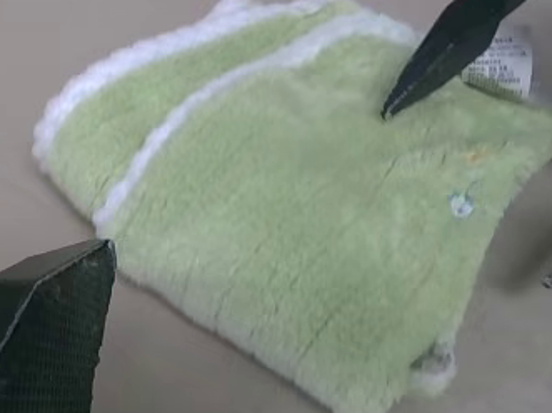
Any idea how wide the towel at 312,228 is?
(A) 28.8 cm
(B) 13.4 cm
(B)
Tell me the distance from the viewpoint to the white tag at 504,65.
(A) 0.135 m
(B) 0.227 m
(B)
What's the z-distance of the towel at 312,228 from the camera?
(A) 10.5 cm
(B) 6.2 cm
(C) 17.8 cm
(C)
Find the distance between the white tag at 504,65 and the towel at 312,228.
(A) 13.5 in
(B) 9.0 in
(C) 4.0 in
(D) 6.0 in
(C)
